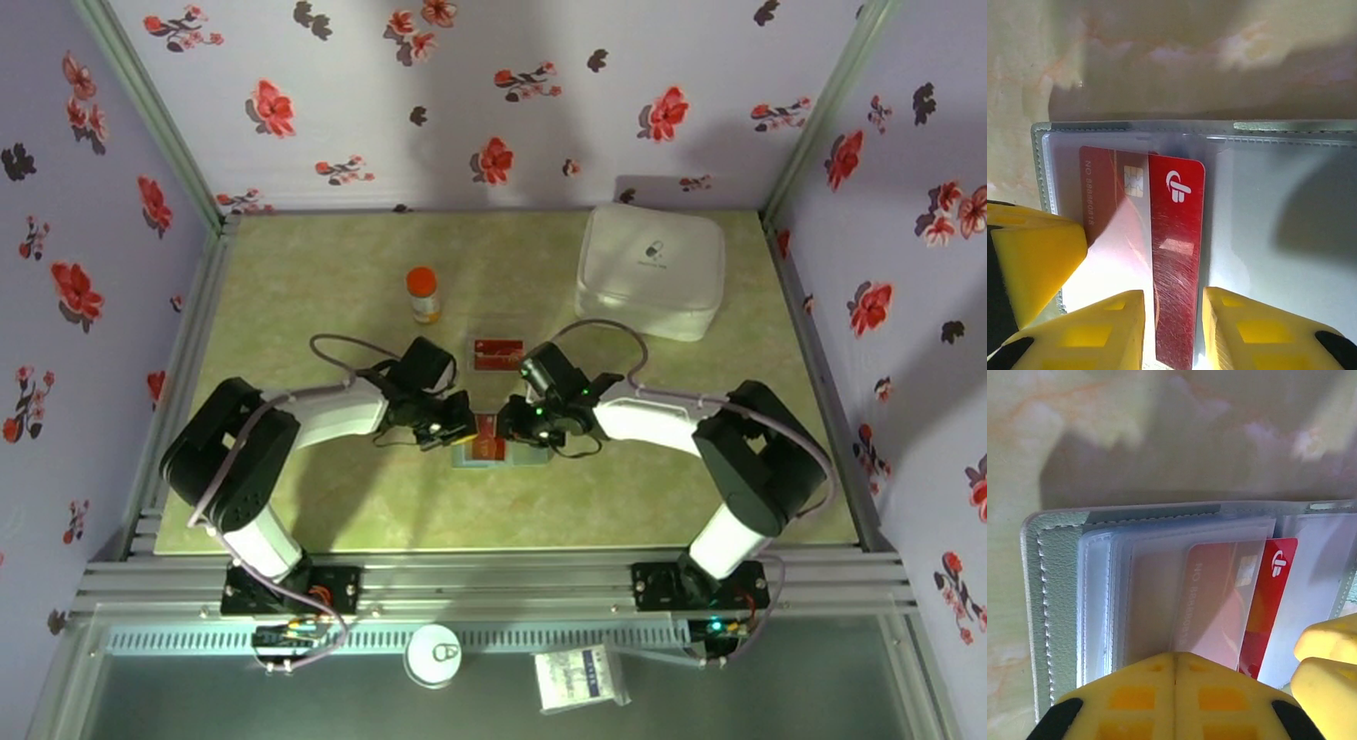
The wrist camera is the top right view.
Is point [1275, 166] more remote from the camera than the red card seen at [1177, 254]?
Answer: no
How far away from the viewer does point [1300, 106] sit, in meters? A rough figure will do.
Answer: about 0.08 meters
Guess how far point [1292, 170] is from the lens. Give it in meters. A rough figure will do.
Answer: about 0.08 meters
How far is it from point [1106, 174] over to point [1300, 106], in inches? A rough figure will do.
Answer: about 3 inches
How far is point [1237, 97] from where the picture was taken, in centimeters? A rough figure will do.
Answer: about 9 centimeters
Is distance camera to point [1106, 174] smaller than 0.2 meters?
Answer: yes
